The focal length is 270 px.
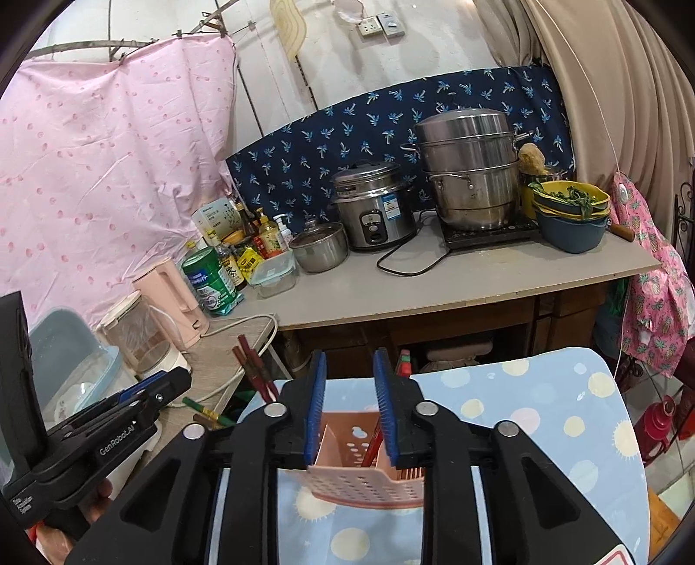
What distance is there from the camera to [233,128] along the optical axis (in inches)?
40.73

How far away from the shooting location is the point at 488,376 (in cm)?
38.2

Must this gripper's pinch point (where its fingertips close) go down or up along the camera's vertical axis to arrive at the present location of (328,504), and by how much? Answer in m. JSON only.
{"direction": "down", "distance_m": 0.253}

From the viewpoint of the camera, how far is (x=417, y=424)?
2.87 inches

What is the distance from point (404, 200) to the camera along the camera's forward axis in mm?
800

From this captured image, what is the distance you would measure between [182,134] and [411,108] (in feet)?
2.861

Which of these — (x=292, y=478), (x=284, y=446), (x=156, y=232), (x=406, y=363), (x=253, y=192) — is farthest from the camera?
(x=253, y=192)

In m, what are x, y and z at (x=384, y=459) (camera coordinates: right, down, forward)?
(0.032, 0.157, 0.216)

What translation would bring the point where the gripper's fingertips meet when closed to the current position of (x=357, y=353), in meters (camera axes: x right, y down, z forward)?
(0.022, 0.155, 0.696)

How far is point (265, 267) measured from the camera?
870 mm

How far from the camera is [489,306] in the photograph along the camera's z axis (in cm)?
62.7

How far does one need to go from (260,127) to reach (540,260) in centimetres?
122.0

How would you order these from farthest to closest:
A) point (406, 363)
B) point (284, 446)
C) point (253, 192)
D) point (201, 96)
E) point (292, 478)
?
point (253, 192) > point (201, 96) > point (292, 478) > point (406, 363) > point (284, 446)

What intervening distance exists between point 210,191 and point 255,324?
72.0cm

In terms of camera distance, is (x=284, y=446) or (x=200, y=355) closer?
(x=284, y=446)

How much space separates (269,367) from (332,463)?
1.494ft

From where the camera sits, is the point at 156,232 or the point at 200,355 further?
the point at 156,232

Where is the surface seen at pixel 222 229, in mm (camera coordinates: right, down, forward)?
(-537, -262, 1022)

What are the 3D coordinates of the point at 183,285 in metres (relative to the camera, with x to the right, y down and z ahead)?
(-0.421, -0.017, 0.589)

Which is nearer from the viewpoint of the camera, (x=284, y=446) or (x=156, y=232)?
(x=284, y=446)

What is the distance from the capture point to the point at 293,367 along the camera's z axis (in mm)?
836

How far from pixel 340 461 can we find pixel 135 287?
0.657 metres

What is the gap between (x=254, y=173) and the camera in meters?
1.072

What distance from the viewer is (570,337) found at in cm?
64.3

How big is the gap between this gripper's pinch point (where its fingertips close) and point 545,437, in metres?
0.330

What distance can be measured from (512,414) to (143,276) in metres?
0.827

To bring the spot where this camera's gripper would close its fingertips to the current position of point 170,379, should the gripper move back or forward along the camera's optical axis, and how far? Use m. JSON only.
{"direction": "forward", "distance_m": 0.021}
